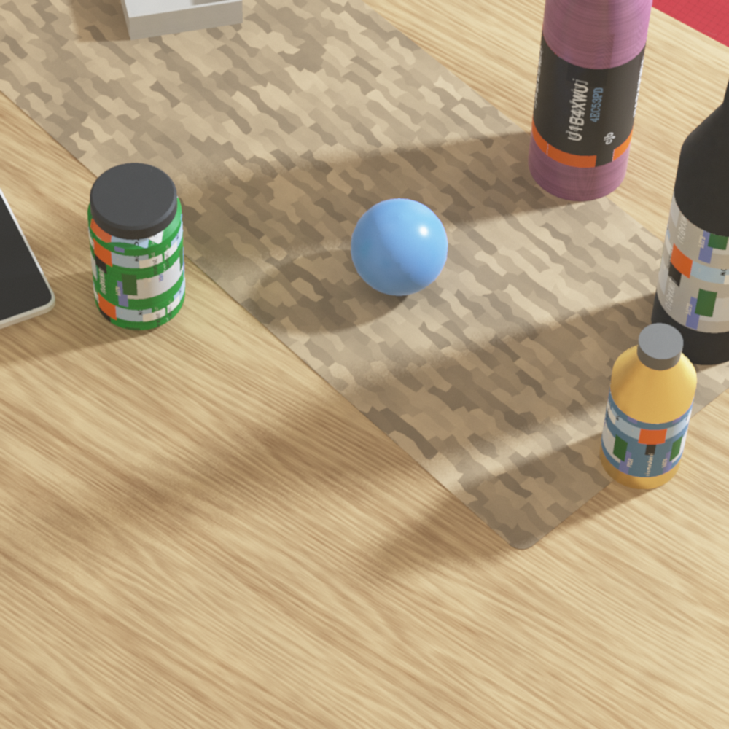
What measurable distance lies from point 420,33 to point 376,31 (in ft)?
0.114

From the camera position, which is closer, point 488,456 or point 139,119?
point 488,456

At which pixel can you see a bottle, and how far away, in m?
(648, 410), 1.927 m

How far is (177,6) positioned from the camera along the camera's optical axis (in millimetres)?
2260

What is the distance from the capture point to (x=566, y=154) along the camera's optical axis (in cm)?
211.6

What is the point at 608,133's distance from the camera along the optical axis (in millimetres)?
2097

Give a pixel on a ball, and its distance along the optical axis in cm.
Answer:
(399, 247), 204.6 cm

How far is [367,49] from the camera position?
2.242m

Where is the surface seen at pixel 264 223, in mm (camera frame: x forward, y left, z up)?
(2137, 75, 106)

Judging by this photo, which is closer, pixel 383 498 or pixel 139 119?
pixel 383 498

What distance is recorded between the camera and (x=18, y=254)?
2.105m

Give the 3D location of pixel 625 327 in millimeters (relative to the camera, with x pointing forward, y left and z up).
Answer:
(2087, -192, 27)

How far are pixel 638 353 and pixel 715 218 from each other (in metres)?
0.109

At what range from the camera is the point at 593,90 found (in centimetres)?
205.3

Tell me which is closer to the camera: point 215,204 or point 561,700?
point 561,700

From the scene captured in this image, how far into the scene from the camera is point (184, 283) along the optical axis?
2073mm

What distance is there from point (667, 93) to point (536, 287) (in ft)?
0.730

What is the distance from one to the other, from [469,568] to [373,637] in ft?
0.285

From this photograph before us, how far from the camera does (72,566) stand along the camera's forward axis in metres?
1.957
